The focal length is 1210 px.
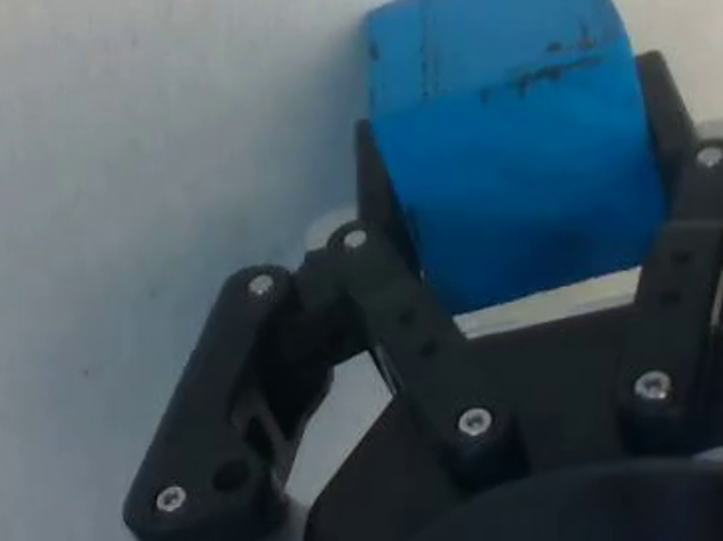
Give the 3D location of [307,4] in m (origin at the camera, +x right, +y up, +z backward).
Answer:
(-0.012, 0.057, -0.263)

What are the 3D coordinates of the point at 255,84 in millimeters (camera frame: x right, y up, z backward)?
(-24, 42, -272)

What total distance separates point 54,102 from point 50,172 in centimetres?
1.8

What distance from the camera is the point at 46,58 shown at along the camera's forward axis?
26.7 cm

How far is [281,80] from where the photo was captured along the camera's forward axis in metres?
0.272

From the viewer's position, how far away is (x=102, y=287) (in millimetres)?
301

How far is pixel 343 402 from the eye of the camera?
0.332 meters

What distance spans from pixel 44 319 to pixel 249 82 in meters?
0.084

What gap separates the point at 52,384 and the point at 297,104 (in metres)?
0.104

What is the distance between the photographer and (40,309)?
30.4 cm

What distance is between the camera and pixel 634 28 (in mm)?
270

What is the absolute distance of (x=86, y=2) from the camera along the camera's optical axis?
10.25 inches

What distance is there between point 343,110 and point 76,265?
7.7 cm

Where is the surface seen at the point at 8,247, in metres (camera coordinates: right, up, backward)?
(-0.085, 0.005, -0.294)

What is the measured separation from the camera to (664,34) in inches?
10.63

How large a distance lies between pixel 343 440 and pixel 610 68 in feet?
0.521

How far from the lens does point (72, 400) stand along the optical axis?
32.1cm
